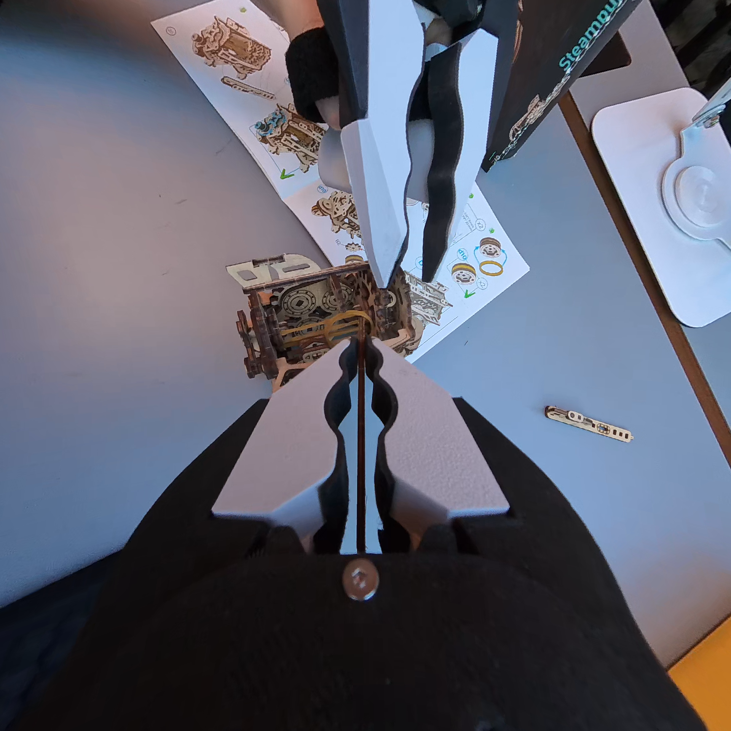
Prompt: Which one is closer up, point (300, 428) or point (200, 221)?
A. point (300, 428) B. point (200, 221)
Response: A.

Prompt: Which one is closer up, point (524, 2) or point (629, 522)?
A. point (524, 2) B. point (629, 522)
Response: A.

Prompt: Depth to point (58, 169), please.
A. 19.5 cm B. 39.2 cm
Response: A.

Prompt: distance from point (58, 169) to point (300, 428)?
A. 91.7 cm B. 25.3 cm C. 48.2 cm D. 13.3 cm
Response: B.

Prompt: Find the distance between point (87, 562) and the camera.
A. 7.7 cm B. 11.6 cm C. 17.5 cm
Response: C.

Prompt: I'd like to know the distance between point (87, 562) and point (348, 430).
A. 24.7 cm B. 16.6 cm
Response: B.

